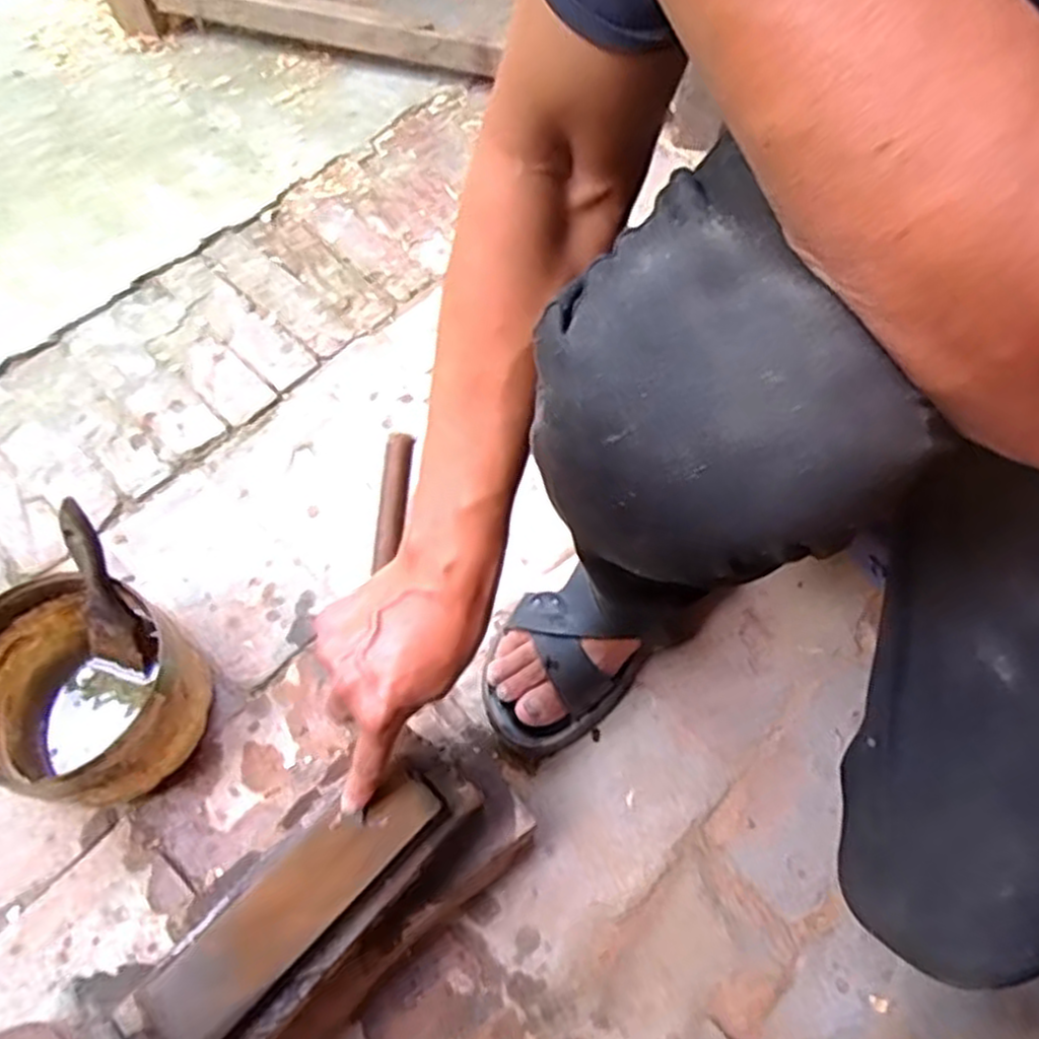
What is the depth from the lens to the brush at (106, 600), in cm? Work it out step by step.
Opposite edges: (60, 506), (152, 667)
Actual size across the line of sight ≈ 13.7 cm
Size in the image = √((152 - 60)² + (667 - 506)²) = 185 px
Focal length ≈ 780 px
Distance from the camera = focal length · actual size / size in the image = 780 · 13.7 / 185 = 57.8 cm
